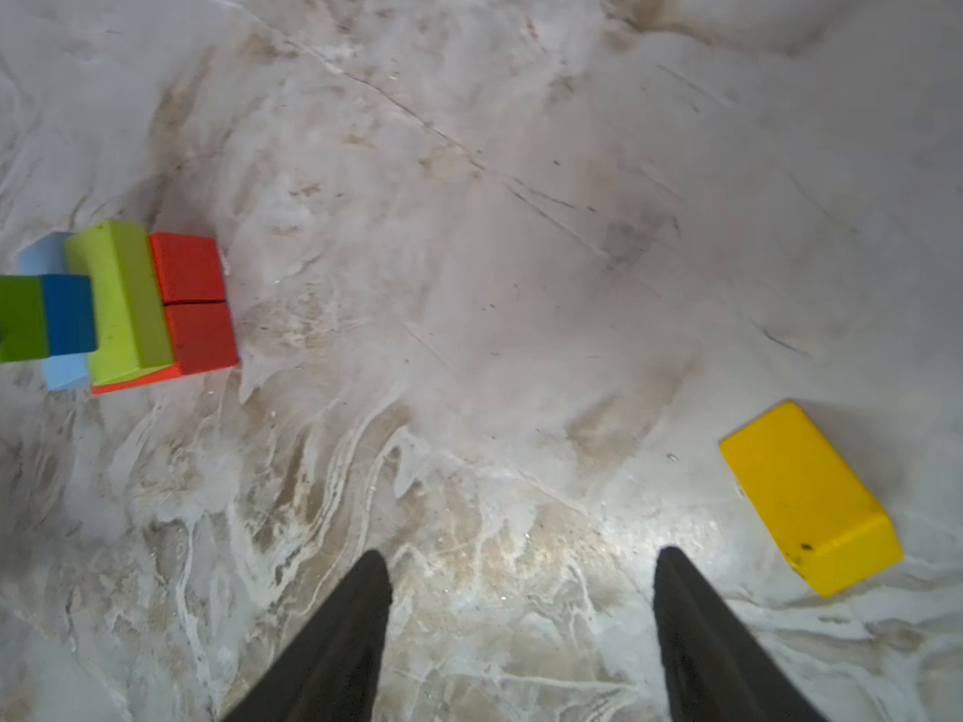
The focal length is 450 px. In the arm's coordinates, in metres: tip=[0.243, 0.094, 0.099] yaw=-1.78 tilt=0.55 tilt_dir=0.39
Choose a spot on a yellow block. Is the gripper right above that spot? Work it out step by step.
Yellow block: at (825, 518)
Where the gripper would land: (589, 448)
Offset right in the image ≈ 0.072 m
Offset up in the image ≈ -0.005 m
Image right, in the arm's axes = (cos(yaw), sin(yaw)) = (cos(-1.78), sin(-1.78)) = (-0.208, -0.978)
Image up, in the arm's axes = (-sin(yaw), cos(yaw)) = (0.978, -0.208)
Move = offset right × image right + offset up × image up = 0.072 × (-0.208, -0.978) + (-0.005) × (0.978, -0.208) = (-0.020, -0.069) m
Target = tip + move = (0.243, 0.094) + (-0.020, -0.069) = (0.223, 0.025) m
Distance to move = √((-0.020)² + (-0.069)²) = 0.072 m
Lined up (within 0.02 m)? 0.072 ≥ 0.02, so no
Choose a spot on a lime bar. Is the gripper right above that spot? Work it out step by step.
Lime bar: at (107, 252)
Where the gripper would land: (589, 448)
Offset right in the image ≈ -0.189 m
Offset up in the image ≈ 0.072 m
Image right, in the arm's axes = (cos(yaw), sin(yaw)) = (cos(-1.78), sin(-1.78)) = (-0.208, -0.978)
Image up, in the arm's axes = (-sin(yaw), cos(yaw)) = (0.978, -0.208)
Move = offset right × image right + offset up × image up = -0.189 × (-0.208, -0.978) + 0.072 × (0.978, -0.208) = (0.110, 0.170) m
Target = tip + move = (0.243, 0.094) + (0.110, 0.170) = (0.353, 0.264) m
Distance to move = √(0.110² + 0.170²) = 0.202 m
Lined up (within 0.02 m)? 0.202 ≥ 0.02, so no
